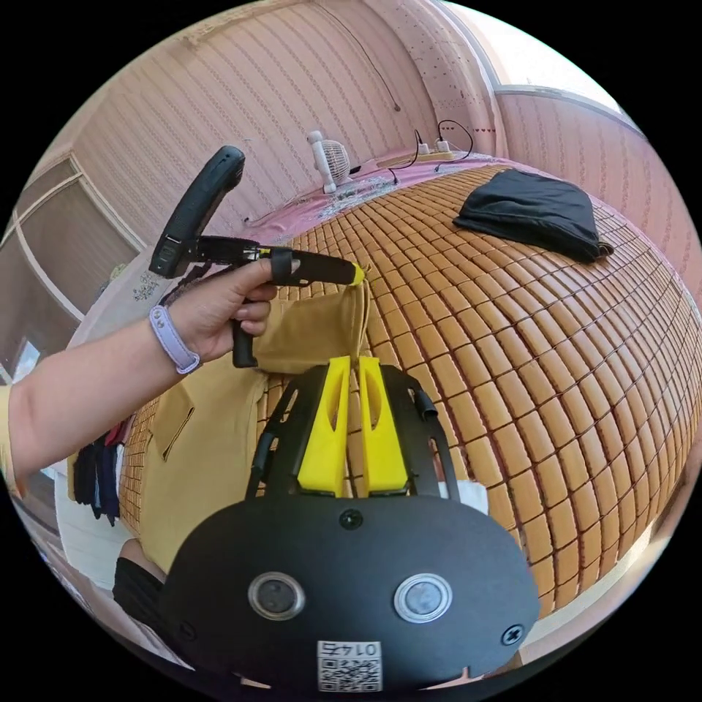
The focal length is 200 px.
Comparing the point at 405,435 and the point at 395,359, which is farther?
the point at 395,359

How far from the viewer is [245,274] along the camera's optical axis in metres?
0.142

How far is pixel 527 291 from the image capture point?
0.180m

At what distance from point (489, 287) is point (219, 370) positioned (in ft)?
1.505

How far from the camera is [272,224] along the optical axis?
33.88 inches

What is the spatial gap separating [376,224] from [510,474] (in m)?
0.486

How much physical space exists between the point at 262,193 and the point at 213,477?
179.6cm

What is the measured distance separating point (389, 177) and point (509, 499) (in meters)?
0.956

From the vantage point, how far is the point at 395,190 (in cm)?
49.4

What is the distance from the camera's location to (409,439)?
2.75 inches

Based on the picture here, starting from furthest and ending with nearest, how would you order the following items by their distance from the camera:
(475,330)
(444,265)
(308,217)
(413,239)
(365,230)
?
(308,217), (365,230), (413,239), (444,265), (475,330)

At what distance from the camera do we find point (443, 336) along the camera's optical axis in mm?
202

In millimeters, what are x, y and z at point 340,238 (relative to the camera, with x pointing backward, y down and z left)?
(-425, -275, 30)

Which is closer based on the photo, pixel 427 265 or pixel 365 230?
pixel 427 265

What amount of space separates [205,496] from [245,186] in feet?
6.039

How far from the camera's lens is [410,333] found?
0.720 ft

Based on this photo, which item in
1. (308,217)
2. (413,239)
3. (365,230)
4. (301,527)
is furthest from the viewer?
(308,217)

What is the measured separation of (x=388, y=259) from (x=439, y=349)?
7.57 inches

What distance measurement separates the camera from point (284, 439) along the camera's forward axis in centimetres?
7.0

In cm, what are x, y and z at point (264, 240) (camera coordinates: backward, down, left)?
(-75.9, -51.5, 38.8)

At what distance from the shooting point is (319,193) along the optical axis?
0.844 metres

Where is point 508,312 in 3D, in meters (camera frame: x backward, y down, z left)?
(-0.181, -0.050, -0.167)
